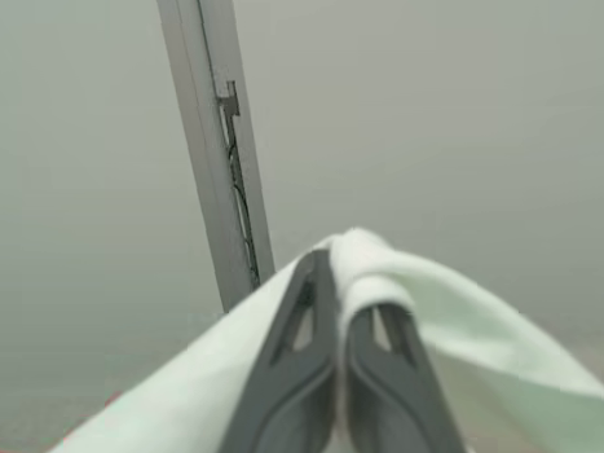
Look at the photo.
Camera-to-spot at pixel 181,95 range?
619 mm.
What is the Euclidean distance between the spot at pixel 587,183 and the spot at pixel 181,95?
404 mm.
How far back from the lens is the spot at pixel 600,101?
568 mm.
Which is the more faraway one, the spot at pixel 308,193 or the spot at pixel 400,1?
The spot at pixel 308,193.
